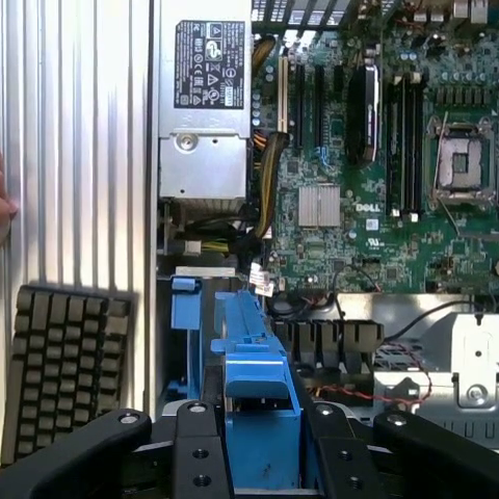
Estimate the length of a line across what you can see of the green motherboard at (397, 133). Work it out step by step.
True size ≈ 29.1 cm
Endpoints: (395, 25), (401, 292)
Size in pixels = sqrt((401 - 395)^2 + (292 - 25)^2) = 267 px
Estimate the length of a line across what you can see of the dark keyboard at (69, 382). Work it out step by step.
True size ≈ 12.1 cm
Endpoints: (8, 375), (120, 388)
Size in pixels = sqrt((120 - 8)^2 + (388 - 375)^2) = 113 px
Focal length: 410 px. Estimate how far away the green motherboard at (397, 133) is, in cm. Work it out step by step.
Depth = focal length * true size / size in pixels = 410 * 29.1 / 267 = 44.7 cm
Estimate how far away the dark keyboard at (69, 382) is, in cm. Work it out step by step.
Depth = focal length * true size / size in pixels = 410 * 12.1 / 113 = 43.9 cm
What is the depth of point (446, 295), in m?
0.457
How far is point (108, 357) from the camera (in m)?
0.434
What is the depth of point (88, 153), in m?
0.467
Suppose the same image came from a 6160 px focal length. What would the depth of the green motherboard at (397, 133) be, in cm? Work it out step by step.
Depth = focal length * true size / size in pixels = 6160 * 29.1 / 267 = 671.4 cm
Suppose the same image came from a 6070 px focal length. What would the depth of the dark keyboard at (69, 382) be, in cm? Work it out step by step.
Depth = focal length * true size / size in pixels = 6070 * 12.1 / 113 = 650.0 cm
